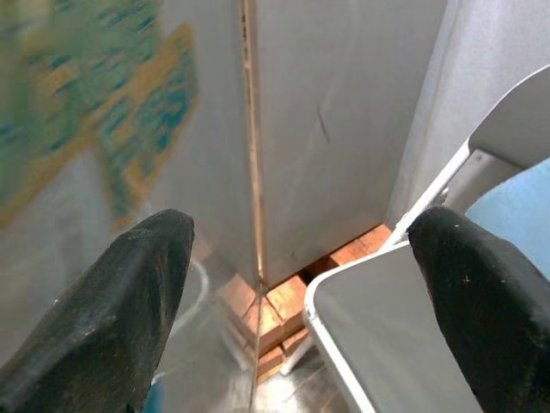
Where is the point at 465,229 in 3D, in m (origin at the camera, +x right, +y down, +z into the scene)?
(0.043, 0.006, 0.080)

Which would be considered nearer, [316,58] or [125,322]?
[125,322]

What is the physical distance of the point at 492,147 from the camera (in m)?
0.52

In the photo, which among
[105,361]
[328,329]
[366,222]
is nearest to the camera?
[105,361]

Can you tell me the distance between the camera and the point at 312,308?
528 millimetres

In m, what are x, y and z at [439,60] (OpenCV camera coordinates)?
(0.327, -0.283, 0.691)

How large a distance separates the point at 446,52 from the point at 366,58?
207mm

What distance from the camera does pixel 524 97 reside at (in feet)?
1.63

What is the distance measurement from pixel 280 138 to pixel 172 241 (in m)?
0.51

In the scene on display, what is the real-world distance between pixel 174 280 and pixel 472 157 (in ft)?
1.96

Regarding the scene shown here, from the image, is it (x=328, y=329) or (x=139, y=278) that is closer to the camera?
(x=139, y=278)

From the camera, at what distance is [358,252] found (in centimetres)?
91.2

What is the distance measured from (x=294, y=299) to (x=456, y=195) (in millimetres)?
416

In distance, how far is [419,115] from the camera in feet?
2.53

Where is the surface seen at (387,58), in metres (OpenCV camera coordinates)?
(0.199, -0.258, 0.619)

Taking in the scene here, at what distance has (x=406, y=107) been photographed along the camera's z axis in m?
0.74

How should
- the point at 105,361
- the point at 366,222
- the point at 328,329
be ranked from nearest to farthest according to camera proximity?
the point at 105,361 < the point at 328,329 < the point at 366,222

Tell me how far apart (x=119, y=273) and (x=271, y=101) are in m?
0.49

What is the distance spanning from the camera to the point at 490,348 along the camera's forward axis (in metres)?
0.07

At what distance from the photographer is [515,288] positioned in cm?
6.2

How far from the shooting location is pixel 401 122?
2.499 ft

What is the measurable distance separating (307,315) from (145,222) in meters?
0.47

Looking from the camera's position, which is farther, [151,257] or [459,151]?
[459,151]
